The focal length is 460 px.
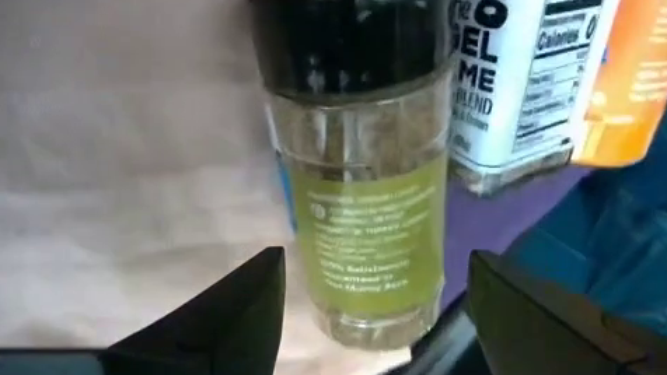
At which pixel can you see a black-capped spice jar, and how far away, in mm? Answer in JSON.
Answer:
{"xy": [355, 146], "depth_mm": 99}

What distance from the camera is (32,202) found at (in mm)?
107

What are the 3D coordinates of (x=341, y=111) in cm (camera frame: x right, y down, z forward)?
(0.2, -1.6, 9.5)

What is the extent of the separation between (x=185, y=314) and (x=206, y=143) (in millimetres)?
62

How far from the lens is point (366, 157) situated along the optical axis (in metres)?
0.10

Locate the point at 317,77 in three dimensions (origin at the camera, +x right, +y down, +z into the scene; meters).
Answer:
(-0.003, -0.022, 0.091)

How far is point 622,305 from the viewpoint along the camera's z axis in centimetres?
56.0

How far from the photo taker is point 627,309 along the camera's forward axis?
0.56 meters

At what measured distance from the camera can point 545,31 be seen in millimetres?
109

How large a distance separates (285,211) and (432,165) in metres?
0.06

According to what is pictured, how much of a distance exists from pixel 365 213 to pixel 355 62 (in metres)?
0.04

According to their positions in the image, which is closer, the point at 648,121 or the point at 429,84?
the point at 429,84

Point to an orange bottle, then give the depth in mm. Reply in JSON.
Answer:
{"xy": [650, 49], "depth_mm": 131}

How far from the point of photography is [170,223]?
0.13 meters

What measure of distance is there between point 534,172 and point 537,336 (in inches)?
2.91

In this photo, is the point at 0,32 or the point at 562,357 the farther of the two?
the point at 0,32

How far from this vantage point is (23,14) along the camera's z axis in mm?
89

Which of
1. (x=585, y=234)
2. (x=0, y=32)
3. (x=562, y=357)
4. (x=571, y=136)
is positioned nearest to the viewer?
(x=562, y=357)

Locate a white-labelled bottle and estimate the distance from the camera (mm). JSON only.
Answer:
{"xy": [510, 62], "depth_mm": 109}

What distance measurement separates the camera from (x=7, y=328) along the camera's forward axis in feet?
0.39
